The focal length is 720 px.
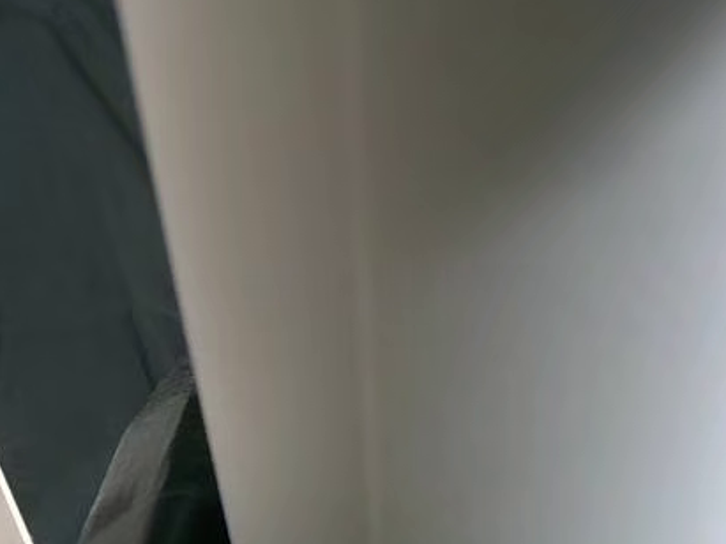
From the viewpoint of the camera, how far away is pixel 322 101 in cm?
4.6

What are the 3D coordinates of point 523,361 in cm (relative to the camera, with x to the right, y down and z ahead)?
(1.1, 0.6, 5.0)

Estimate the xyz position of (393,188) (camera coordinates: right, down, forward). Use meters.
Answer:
(0.002, -0.006, 0.047)

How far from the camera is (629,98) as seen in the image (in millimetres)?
43

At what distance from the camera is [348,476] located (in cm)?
5.7

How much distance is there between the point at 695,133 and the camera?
1.73 inches

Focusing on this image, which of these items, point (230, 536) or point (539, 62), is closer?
point (539, 62)

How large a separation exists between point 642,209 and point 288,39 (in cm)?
2.5

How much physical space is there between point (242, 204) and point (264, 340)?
11 mm

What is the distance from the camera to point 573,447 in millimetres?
53

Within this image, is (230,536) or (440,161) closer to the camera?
(440,161)

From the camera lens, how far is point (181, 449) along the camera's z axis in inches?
2.64

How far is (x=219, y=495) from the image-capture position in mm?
66

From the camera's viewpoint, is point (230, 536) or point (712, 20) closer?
point (712, 20)

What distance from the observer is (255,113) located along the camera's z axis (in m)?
0.048

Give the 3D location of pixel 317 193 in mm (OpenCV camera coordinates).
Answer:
(-3, -5, 48)

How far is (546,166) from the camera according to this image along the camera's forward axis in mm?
44

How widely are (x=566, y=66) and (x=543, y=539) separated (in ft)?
0.122

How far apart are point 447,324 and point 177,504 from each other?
0.032 metres
